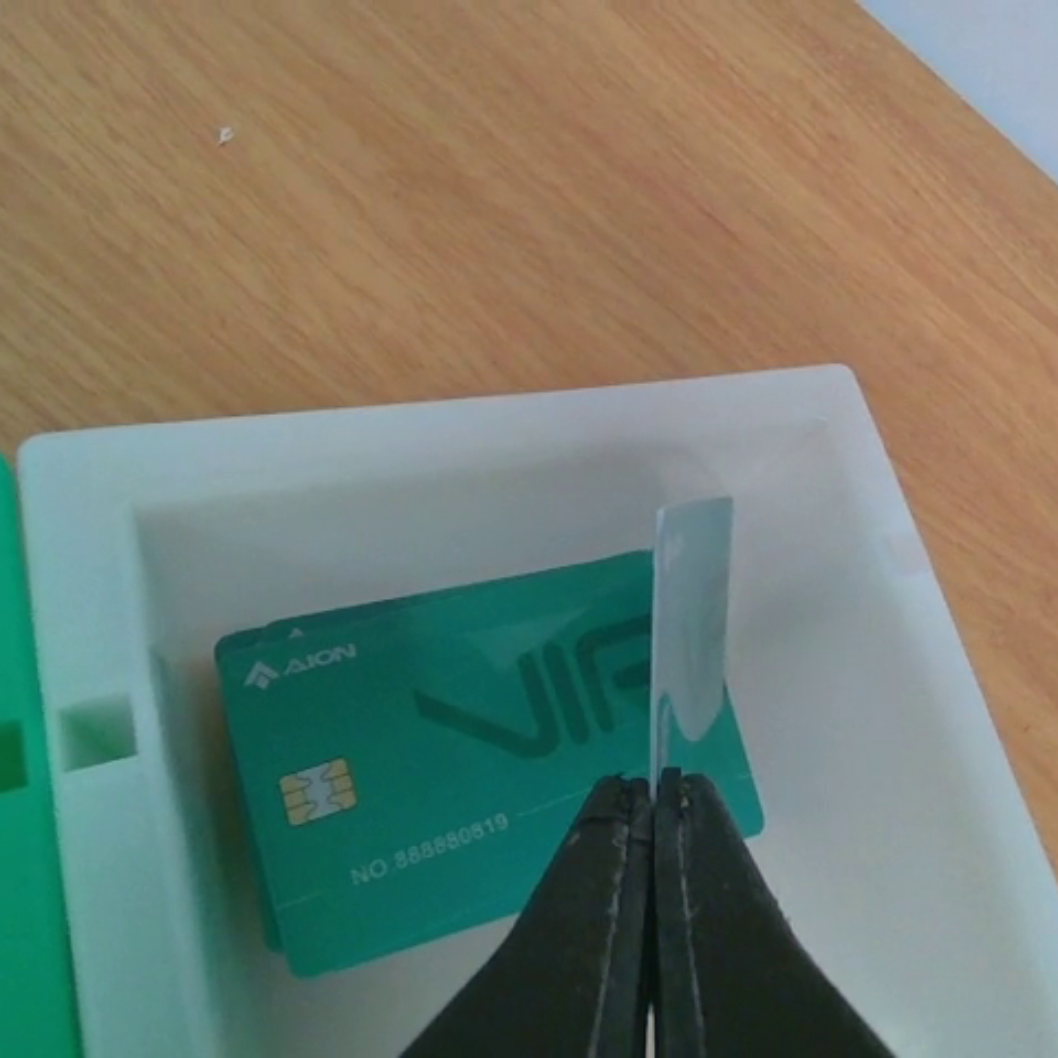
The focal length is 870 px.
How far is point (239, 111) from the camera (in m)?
0.213
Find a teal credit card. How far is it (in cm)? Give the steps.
Position in the image: (422, 737)
Opposite edges: (429, 594), (493, 917)
Size in the image = sqrt((493 - 429)^2 + (917 - 594)^2) = 329 px
True size ≈ 5.8 cm
Distance = focal length * true size / size in the image = 870 * 5.8 / 329 = 15.3 cm
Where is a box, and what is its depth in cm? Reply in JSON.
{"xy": [181, 534], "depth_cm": 10.5}
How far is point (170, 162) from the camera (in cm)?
20.1
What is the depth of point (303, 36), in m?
0.229
